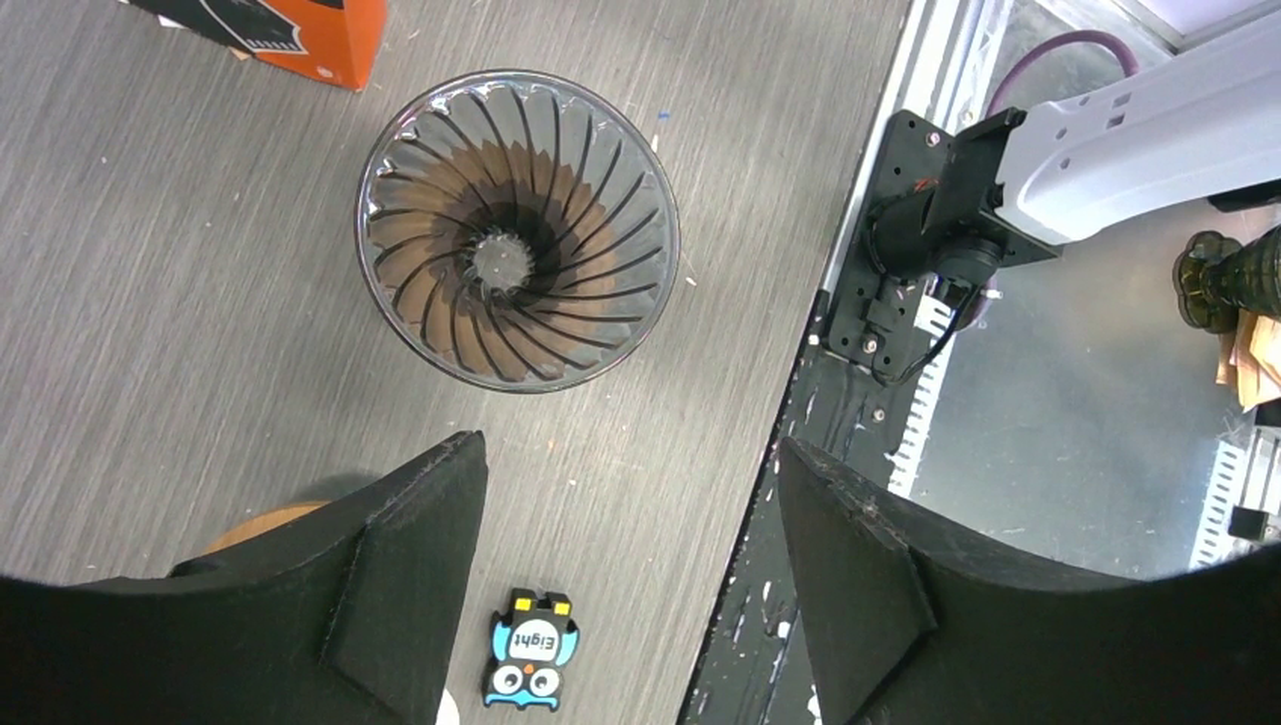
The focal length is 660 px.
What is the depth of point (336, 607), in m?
0.076
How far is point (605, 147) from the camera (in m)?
0.239
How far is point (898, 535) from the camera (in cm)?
8.5
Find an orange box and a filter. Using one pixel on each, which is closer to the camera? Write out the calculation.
Orange box: at (313, 37), depth ≈ 32.9 cm
Filter: at (518, 234), depth ≈ 28.9 cm
Compare the depths: 28.9 < 32.9
Closer: filter
